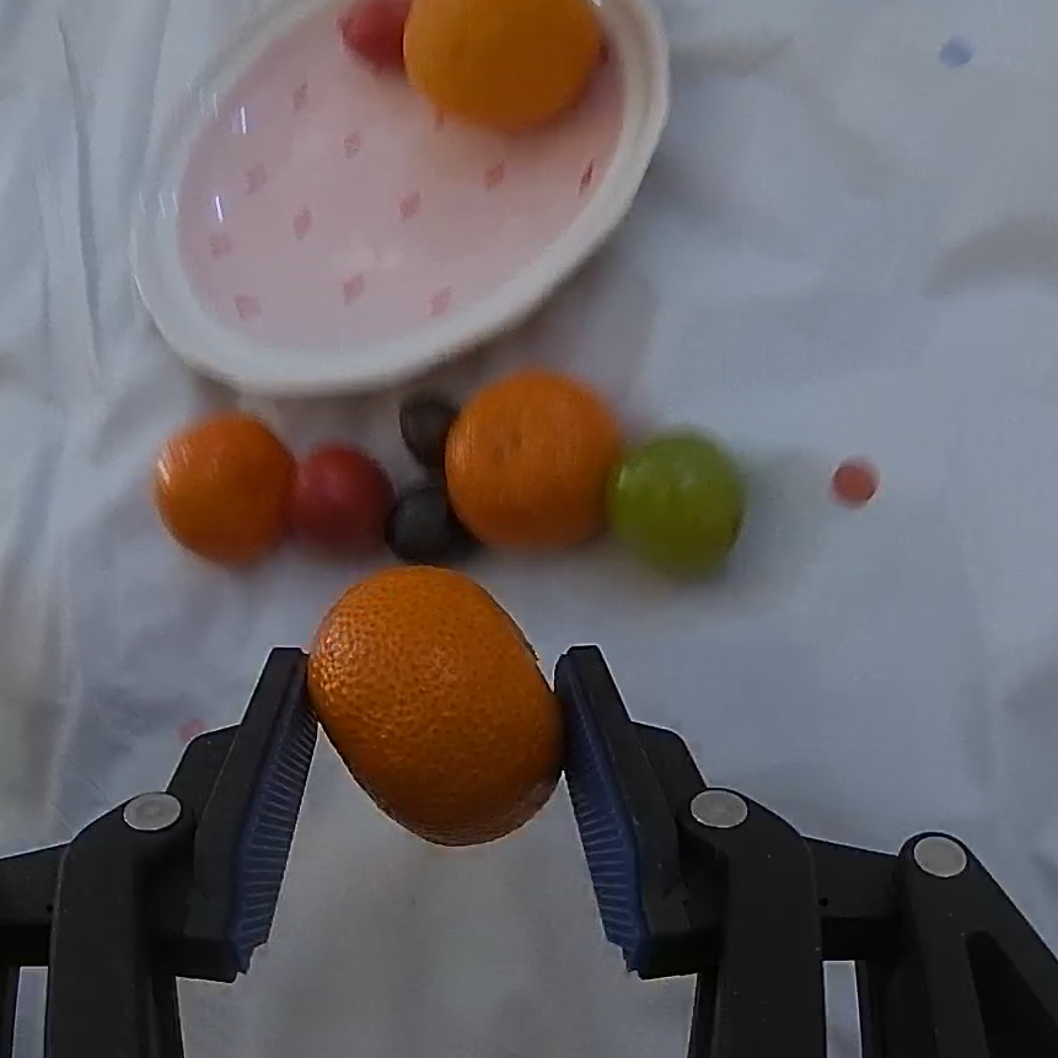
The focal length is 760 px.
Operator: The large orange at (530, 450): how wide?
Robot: 3.9 cm
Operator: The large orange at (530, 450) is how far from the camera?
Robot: 17.1 cm
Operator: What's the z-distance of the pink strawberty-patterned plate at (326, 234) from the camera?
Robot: 25.6 cm
